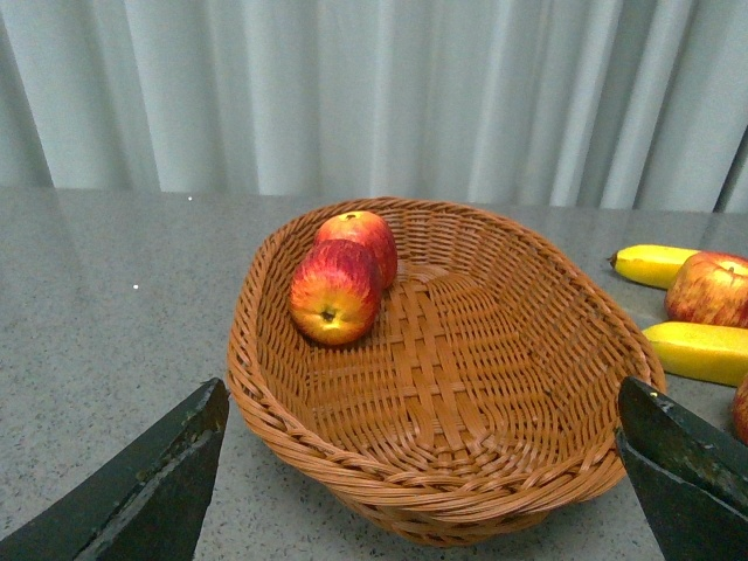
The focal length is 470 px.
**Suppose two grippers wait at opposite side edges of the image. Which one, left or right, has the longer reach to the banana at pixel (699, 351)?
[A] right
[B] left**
[B]

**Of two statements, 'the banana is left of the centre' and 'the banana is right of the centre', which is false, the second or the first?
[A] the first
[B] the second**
[A]

